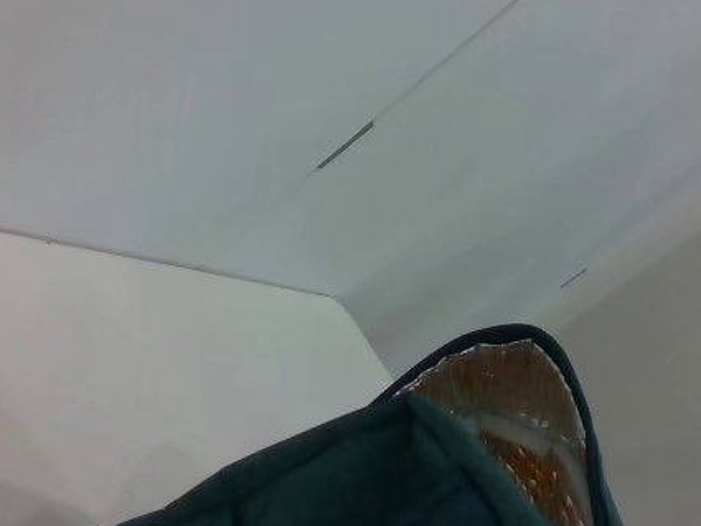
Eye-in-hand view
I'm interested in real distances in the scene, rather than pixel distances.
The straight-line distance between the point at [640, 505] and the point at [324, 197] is 103.4 cm.
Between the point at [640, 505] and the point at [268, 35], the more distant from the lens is the point at [640, 505].
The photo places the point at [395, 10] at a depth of 48.7 cm.
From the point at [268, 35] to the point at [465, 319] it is 69.1 cm.
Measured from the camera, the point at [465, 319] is 110.1 cm away.
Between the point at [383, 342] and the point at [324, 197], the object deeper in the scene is the point at [383, 342].
